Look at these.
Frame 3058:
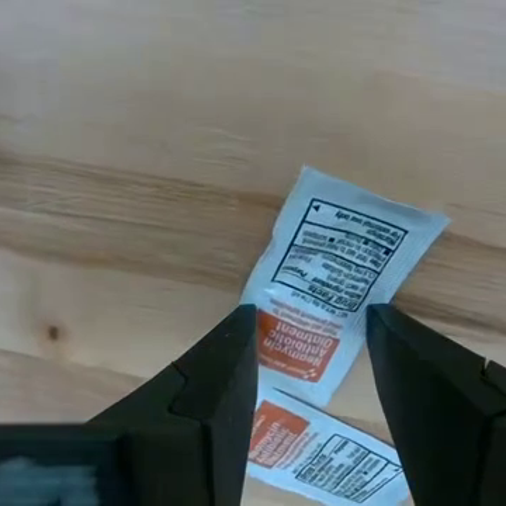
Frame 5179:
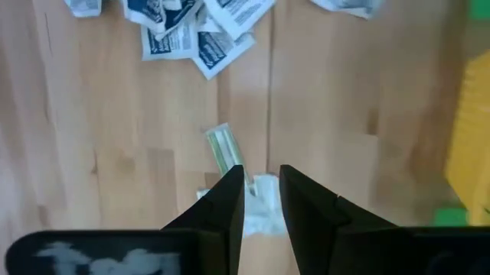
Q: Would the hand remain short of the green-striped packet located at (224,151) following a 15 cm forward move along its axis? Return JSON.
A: {"result": false}
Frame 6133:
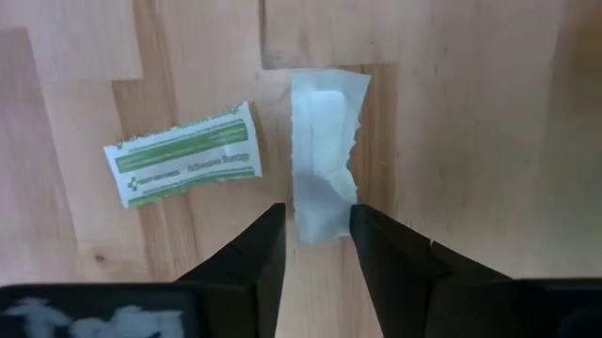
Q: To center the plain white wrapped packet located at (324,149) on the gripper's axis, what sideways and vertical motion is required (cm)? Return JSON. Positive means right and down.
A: {"right_cm": -0.3, "down_cm": -2.6}
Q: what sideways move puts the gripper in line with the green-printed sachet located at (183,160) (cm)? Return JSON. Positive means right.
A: {"right_cm": -5.1}
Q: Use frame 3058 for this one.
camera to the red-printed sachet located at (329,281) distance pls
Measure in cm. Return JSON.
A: {"result_cm": 10.1}
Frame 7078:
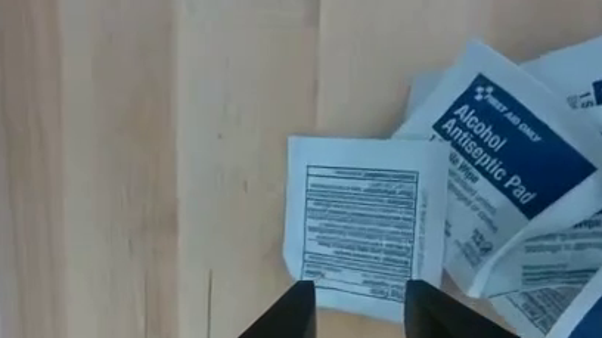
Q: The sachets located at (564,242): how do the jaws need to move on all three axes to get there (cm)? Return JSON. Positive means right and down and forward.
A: {"right_cm": 4.6, "down_cm": -1.3, "forward_cm": 0.9}
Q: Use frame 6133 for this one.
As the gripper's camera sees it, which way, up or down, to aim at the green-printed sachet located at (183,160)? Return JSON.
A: {"result": "up"}
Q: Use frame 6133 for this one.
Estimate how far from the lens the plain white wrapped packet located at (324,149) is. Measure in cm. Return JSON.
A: {"result_cm": 10.0}
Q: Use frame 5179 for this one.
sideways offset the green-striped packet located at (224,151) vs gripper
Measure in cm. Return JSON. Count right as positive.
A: {"right_cm": -2.7}
